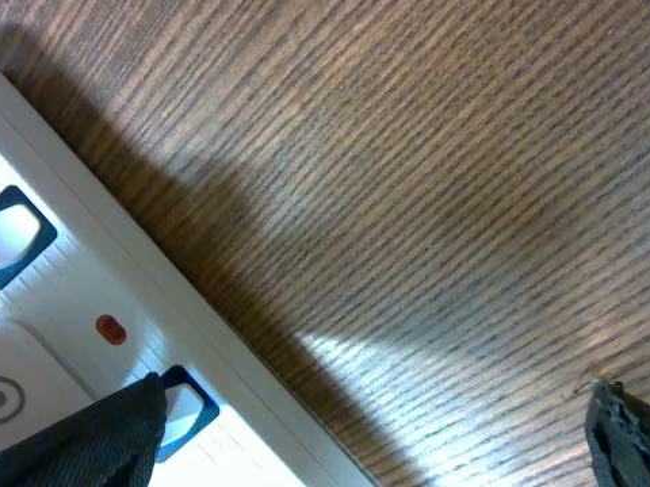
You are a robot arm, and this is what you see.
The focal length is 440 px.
**Question:** I'm trying to aim at the blue-framed rocker switch — tell me the sideways and up/down shift.
**Answer:** 3.2 inches to the left; 1.3 inches up

**Question:** The distance from the gripper fingertips to the small red marker is what?
**Answer:** approx. 2.4 inches

**Question:** How far away along the pointing direction is the blue-framed rocker switch from the gripper fingertips?
**Answer:** approx. 0.6 inches

